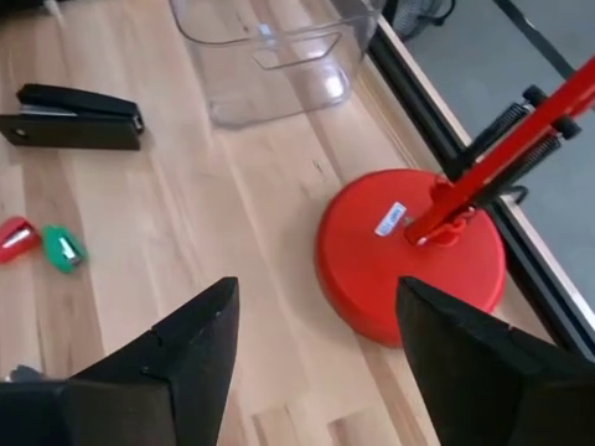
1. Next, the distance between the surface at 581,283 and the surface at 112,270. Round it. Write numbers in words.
Five feet.
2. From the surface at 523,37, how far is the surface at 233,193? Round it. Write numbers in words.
Seven feet.
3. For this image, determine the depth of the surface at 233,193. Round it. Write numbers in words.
One foot.
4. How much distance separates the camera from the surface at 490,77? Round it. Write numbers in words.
Six feet.
